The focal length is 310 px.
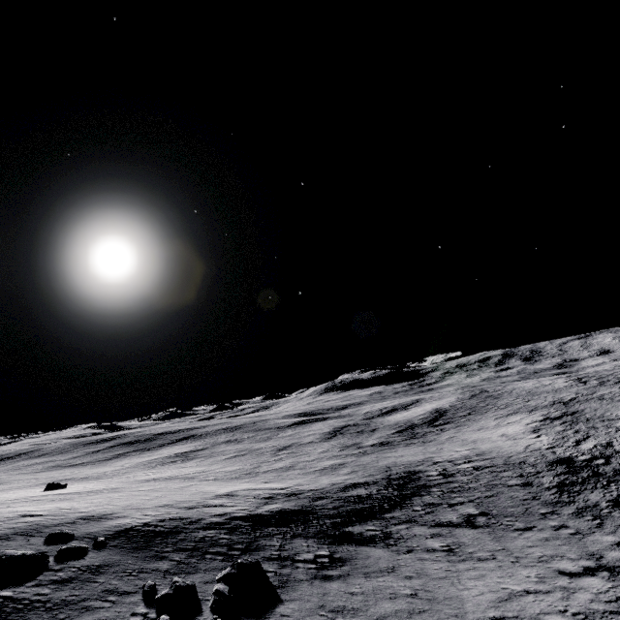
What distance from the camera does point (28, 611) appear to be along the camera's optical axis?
955cm

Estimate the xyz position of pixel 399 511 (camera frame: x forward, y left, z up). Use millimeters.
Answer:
(20562, -5944, -13398)

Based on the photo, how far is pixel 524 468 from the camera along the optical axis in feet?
87.0

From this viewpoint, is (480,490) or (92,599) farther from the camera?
(480,490)

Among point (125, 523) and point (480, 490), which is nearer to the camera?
point (125, 523)

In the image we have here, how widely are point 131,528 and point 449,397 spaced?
73611mm

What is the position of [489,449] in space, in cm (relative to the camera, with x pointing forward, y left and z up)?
(3322, -1926, -1500)

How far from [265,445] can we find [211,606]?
156 feet

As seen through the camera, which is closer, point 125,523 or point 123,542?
point 123,542

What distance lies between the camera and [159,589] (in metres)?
11.3

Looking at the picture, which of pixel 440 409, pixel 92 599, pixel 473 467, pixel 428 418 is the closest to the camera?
pixel 92 599

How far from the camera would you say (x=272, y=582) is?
12.4m

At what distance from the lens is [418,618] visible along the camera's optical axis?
10.6m

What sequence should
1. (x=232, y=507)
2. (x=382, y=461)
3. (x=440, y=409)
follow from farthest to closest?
(x=440, y=409) > (x=382, y=461) > (x=232, y=507)

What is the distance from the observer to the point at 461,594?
12.0 meters

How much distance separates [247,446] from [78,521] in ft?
141

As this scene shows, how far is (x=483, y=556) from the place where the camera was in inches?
588

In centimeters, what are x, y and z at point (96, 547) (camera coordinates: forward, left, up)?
(1408, 970, -1080)

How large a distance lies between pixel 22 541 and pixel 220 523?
904 cm

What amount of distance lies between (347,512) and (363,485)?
20.5 ft

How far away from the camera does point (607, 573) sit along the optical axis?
1313 centimetres

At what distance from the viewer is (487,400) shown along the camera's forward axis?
61.1 metres

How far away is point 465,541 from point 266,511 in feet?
38.9
